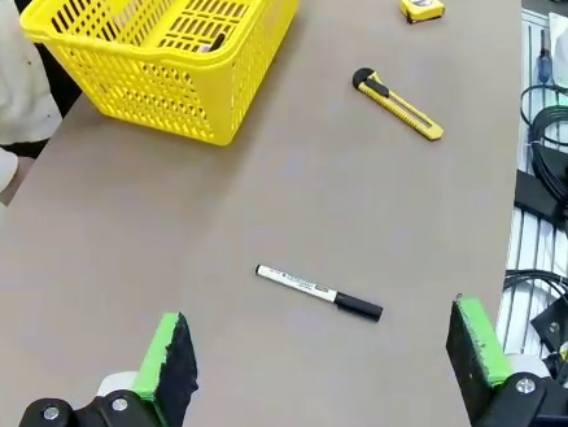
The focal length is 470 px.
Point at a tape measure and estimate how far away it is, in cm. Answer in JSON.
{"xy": [419, 5], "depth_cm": 68.4}
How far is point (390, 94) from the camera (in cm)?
60.3
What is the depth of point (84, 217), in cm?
51.2
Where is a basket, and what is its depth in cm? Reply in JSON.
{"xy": [166, 20], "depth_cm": 67.3}
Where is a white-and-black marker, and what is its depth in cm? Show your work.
Pixel: (345, 301)
Opposite edges: (255, 270), (380, 314)
Apparent size = sqrt((380 - 255)**2 + (314 - 270)**2) = 133 px
Real size ~ 13.6 cm
Distance = focal length * real size / apparent size = 470 * 13.6 / 133 = 48.1 cm
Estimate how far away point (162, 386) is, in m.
0.105
